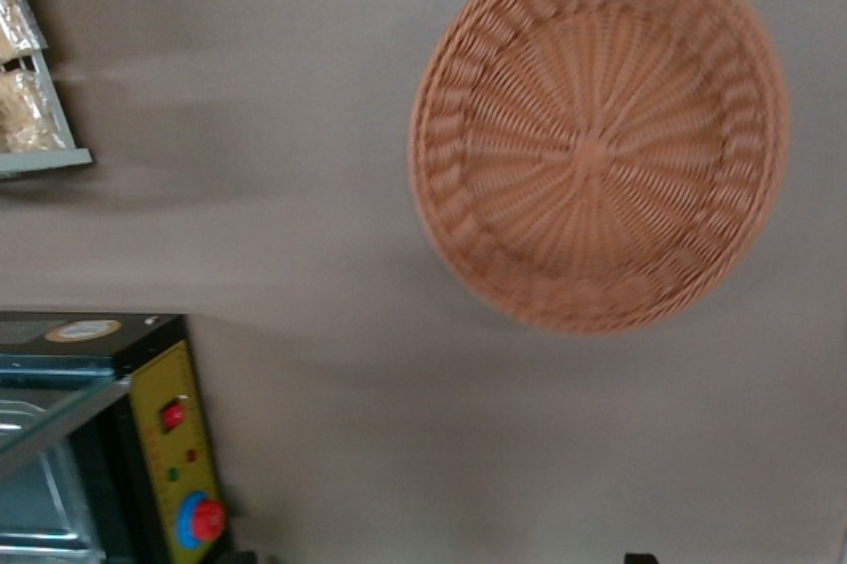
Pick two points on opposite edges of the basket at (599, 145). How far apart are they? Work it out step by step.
Physical size: about 28.9 cm
Edge pixels: (411, 153), (785, 153)
Size in pixels = 785 - 411 = 374 px
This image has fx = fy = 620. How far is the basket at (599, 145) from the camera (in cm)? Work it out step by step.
Distance = focal length * physical size / size in pixels = 620 * 28.9 / 374 = 47.9 cm
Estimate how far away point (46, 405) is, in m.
0.518
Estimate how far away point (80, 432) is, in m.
0.525
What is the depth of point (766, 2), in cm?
48.2
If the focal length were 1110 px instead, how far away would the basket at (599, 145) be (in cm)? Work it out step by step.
Distance = focal length * physical size / size in pixels = 1110 * 28.9 / 374 = 85.8 cm
